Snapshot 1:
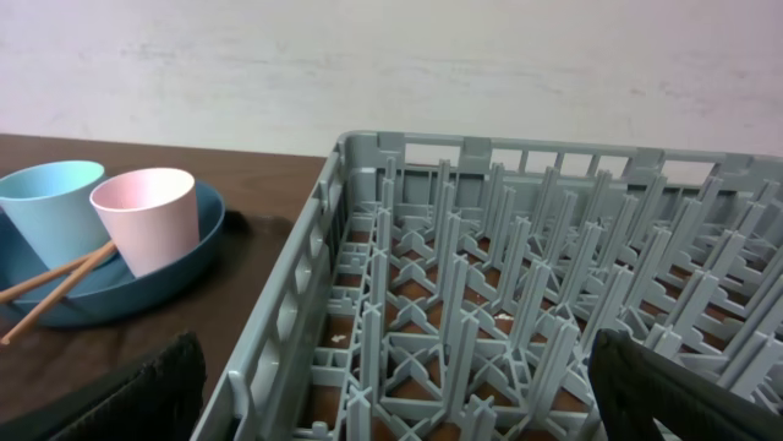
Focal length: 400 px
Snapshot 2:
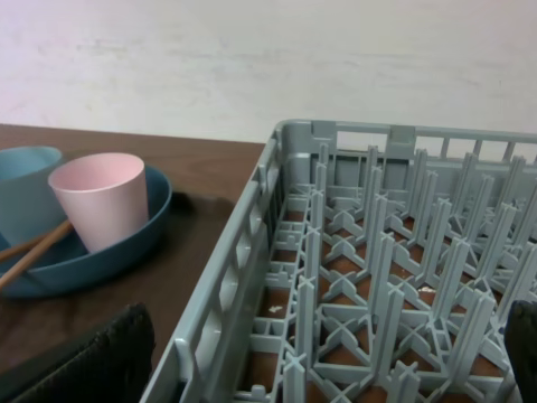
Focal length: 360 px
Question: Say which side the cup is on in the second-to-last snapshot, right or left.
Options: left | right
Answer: left

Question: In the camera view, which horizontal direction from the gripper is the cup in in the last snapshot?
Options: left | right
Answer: left

